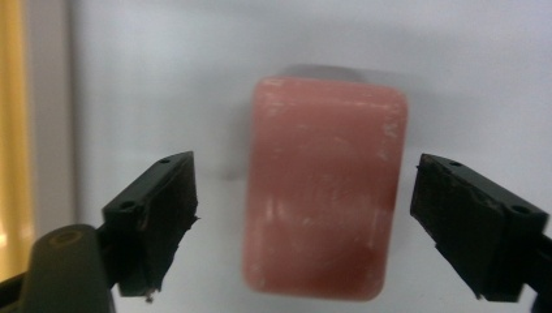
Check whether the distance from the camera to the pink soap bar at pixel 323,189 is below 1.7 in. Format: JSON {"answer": false}
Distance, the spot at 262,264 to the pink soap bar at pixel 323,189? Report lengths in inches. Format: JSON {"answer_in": 1.3}
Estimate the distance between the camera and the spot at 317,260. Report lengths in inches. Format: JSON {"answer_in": 3.8}
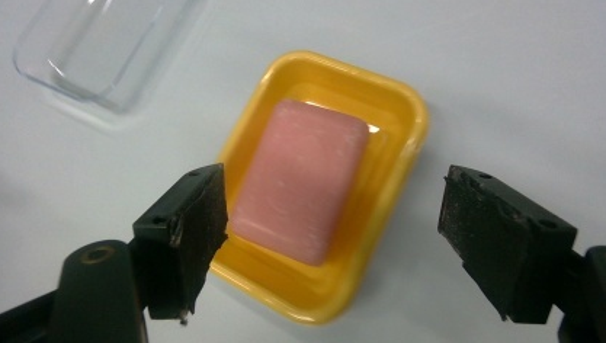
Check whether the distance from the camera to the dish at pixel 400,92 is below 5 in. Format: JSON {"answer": false}
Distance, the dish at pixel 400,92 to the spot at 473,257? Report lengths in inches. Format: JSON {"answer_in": 3.9}
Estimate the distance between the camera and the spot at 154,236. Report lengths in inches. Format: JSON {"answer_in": 2.6}
